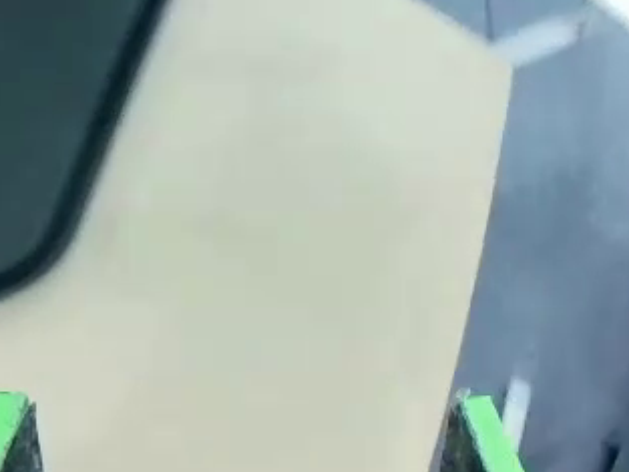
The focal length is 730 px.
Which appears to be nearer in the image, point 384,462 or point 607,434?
point 384,462

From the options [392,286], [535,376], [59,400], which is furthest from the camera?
[535,376]

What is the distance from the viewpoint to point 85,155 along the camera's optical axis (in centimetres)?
36.4

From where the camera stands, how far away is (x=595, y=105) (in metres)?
1.795

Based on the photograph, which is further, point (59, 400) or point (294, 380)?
point (294, 380)

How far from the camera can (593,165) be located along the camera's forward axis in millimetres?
1759

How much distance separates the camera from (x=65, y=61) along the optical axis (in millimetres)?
369

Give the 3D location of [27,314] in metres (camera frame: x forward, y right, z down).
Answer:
(0.348, -0.145, 0.041)

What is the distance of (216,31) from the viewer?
0.420m

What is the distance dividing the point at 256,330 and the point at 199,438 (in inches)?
2.72

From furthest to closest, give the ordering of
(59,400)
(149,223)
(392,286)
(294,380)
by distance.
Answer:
(392,286), (294,380), (149,223), (59,400)

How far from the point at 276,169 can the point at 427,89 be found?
0.135 m

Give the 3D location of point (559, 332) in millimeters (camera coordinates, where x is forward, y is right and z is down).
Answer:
(1629, 574, 228)

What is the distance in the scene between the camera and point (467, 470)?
119 mm

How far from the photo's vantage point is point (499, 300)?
1549 mm

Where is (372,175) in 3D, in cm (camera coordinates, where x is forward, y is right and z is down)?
(46.0, 3.7, -3.8)

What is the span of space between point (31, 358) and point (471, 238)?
29.7 centimetres

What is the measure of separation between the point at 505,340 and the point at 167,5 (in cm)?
131.0

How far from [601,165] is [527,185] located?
0.295m

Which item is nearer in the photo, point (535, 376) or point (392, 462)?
point (392, 462)

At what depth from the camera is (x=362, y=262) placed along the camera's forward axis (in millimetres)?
449

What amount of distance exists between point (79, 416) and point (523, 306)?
1363mm

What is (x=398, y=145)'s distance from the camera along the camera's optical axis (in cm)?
47.4
